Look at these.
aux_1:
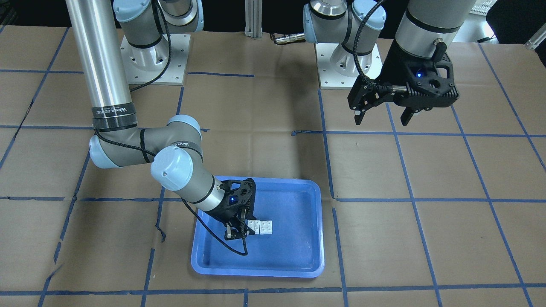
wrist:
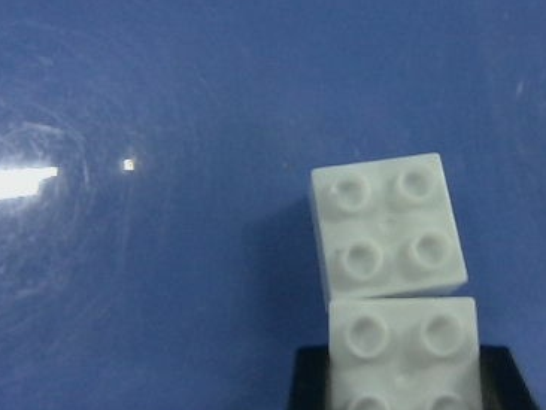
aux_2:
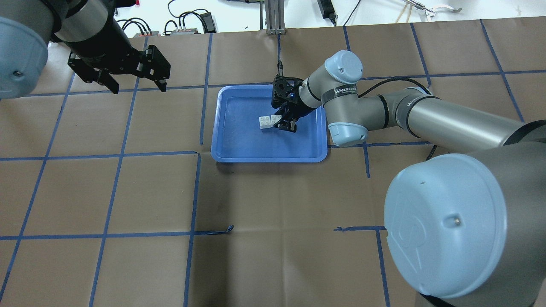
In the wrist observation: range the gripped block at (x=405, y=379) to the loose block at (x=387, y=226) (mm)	35
